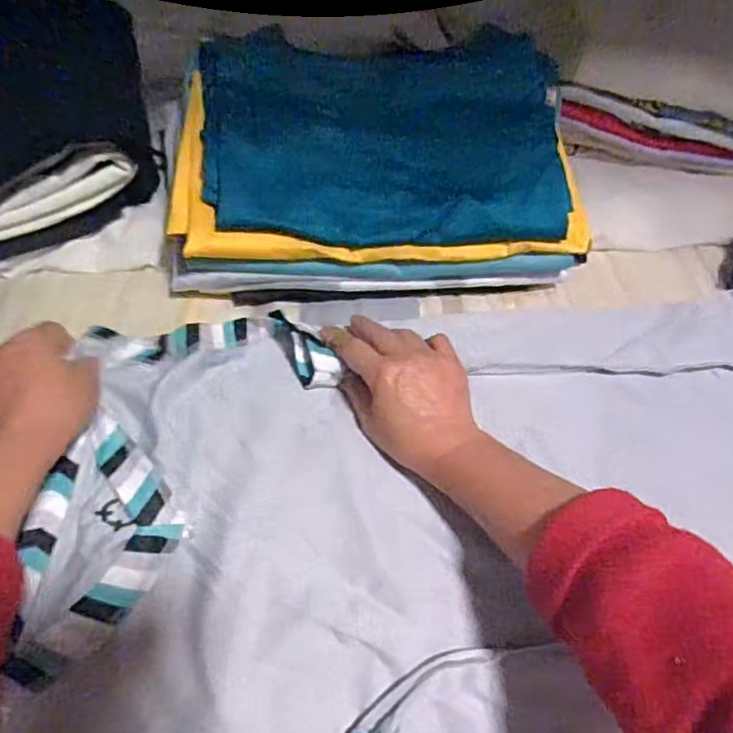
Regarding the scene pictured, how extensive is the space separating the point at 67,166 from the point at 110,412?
0.222 meters

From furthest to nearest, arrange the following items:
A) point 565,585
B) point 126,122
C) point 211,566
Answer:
point 126,122 > point 211,566 > point 565,585

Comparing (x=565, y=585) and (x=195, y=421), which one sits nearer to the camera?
(x=565, y=585)

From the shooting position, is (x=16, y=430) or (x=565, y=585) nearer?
(x=565, y=585)

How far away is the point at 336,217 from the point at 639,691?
0.389 metres

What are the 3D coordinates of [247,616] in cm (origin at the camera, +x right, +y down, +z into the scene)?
(-7.2, 15.2, 37.1)

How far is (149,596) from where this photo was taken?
14.69 inches

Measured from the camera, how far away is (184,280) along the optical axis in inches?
20.37

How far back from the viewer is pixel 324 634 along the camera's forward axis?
373mm

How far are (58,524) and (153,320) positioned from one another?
0.193m

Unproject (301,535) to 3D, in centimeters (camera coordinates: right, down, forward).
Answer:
(-4.3, 11.1, 40.1)

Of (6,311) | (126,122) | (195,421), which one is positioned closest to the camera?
(195,421)

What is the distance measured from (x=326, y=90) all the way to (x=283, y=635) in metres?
0.456

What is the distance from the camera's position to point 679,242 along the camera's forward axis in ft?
2.188

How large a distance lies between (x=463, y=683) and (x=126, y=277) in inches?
16.68

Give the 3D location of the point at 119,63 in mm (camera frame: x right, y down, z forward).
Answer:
(-236, -289, 583)

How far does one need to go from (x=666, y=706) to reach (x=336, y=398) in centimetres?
28.5

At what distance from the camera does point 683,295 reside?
594mm

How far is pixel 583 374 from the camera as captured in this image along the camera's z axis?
505 mm

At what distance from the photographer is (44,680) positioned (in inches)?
13.66

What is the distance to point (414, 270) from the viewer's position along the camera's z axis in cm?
54.4

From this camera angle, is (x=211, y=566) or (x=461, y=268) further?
(x=461, y=268)

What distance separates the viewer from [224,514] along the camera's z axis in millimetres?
403
